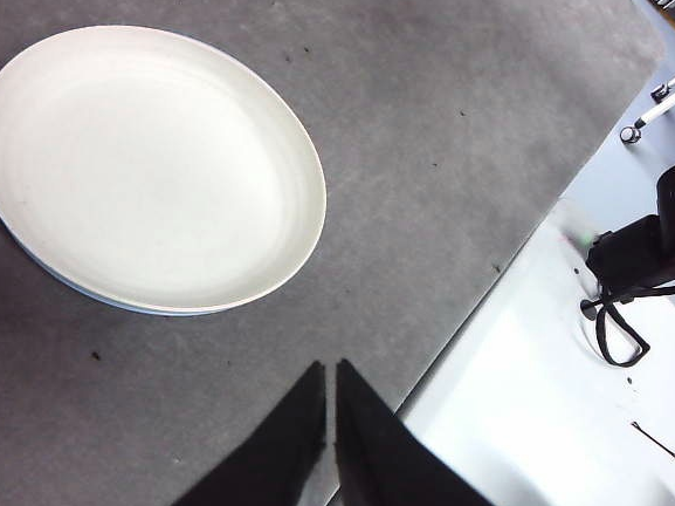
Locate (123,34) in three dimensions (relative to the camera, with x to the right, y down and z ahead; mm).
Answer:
(-142, -145, 351)

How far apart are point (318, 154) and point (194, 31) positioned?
13.1cm

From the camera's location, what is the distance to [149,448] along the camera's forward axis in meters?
0.284

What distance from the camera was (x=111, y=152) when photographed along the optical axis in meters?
0.332

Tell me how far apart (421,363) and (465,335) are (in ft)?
0.167

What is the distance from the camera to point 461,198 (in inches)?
18.58

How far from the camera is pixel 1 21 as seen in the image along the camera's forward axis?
1.099ft

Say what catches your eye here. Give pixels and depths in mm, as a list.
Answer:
- white plate (149, 166): 340 mm
- black stand (651, 243): 469 mm
- blue plate (77, 284): 281 mm

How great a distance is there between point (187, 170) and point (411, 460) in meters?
0.306

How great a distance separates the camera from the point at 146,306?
11.55 inches

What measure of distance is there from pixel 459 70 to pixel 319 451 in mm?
502

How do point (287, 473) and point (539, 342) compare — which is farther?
point (539, 342)

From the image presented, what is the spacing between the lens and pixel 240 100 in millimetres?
392

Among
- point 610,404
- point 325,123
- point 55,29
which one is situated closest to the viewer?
point 55,29

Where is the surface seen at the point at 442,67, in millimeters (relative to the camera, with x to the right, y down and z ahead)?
(105, -185, 530)

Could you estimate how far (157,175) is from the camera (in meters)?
0.341

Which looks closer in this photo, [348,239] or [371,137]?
[348,239]

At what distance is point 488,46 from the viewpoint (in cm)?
58.4
